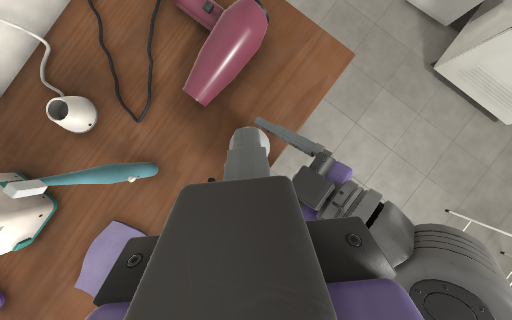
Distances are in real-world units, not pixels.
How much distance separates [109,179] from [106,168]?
15 millimetres

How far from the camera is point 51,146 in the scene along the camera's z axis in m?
0.37

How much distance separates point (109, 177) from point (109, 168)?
0.01m

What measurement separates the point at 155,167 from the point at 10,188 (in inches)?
8.15

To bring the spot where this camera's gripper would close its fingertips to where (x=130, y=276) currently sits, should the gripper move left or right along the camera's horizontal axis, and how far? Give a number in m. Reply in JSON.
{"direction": "left", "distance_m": 0.028}

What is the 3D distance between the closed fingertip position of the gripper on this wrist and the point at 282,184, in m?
0.12

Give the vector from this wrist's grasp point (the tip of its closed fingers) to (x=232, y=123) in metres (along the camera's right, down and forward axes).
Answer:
(-0.039, -0.052, 0.203)

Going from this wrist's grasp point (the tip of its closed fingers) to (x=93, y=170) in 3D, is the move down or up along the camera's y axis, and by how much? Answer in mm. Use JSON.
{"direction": "down", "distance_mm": 35}

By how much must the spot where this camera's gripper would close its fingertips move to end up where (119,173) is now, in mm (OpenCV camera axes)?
(-188, 41, 99)

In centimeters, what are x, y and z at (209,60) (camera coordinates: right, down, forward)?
(-7.5, -16.1, 29.9)

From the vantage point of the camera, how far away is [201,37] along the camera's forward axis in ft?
1.20

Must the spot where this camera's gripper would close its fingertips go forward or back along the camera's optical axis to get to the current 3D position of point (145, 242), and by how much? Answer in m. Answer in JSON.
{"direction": "back", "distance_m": 0.105}

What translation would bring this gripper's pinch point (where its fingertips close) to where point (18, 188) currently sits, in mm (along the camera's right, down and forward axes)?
(-192, 45, -12)

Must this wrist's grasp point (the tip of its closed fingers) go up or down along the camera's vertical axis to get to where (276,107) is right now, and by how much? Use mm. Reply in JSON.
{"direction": "up", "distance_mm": 83}

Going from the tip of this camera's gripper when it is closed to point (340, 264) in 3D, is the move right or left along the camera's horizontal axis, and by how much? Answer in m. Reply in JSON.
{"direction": "right", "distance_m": 0.031}

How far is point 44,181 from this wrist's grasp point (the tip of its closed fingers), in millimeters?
204

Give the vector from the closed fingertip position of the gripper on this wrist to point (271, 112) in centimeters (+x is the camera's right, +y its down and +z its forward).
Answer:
(3.9, -7.3, 20.2)

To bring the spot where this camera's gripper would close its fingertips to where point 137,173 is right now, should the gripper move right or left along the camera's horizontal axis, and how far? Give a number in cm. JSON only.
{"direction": "left", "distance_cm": 18.8}

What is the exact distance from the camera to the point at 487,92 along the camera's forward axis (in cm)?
109.1

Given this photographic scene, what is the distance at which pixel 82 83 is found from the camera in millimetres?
369
